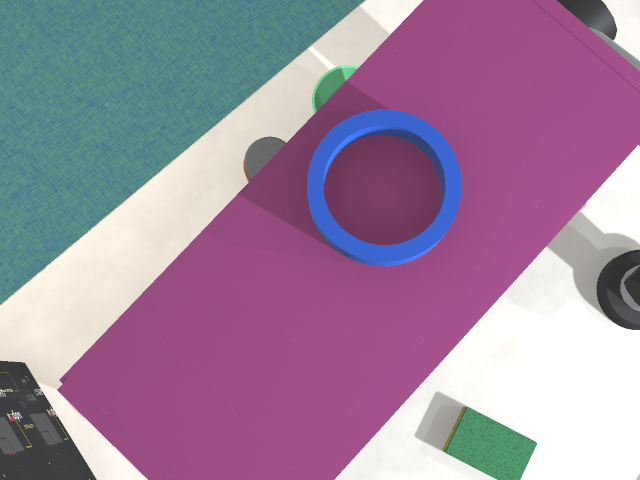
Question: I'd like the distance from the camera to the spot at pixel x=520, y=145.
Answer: 0.628 m

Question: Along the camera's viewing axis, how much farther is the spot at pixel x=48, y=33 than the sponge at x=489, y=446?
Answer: 0.803 m

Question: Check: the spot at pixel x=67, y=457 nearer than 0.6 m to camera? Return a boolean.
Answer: False

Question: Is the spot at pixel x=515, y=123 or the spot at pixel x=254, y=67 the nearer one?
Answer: The spot at pixel x=515, y=123

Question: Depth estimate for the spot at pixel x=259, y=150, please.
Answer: 1.120 m

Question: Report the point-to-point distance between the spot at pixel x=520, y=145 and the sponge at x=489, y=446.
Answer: 0.602 m

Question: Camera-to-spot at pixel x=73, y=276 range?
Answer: 1.208 m

